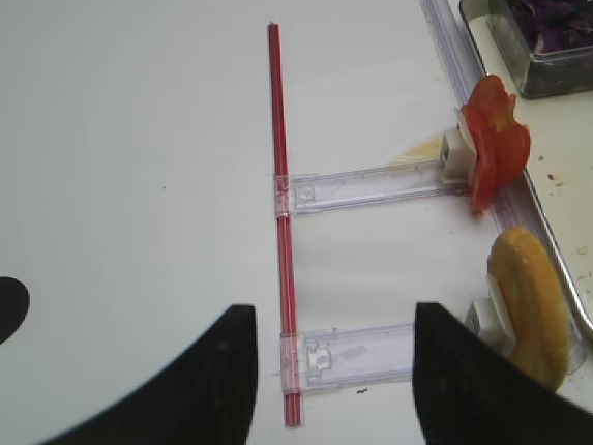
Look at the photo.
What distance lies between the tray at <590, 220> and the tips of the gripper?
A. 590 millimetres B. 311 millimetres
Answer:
B
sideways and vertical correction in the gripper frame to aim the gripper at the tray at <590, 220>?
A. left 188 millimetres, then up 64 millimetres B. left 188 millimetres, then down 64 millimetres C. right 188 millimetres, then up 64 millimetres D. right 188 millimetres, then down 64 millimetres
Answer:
D
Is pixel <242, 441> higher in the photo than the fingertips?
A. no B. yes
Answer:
A
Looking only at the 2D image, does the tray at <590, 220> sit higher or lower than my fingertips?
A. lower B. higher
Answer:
B
